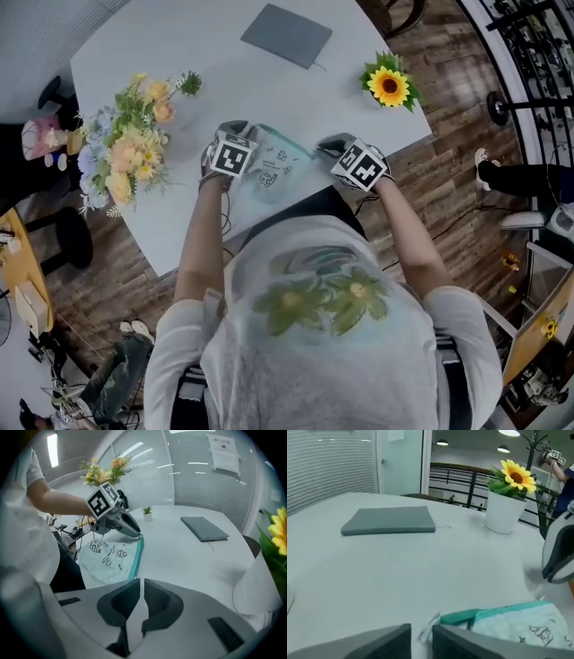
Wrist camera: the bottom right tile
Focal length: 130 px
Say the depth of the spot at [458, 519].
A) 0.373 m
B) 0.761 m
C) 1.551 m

A

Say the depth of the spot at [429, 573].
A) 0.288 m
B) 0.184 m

B

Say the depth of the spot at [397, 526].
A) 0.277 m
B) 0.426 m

A

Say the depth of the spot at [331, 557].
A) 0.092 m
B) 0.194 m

B

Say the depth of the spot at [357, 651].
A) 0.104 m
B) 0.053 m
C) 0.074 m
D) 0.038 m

B

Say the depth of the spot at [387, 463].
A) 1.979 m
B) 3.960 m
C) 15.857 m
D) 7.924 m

A

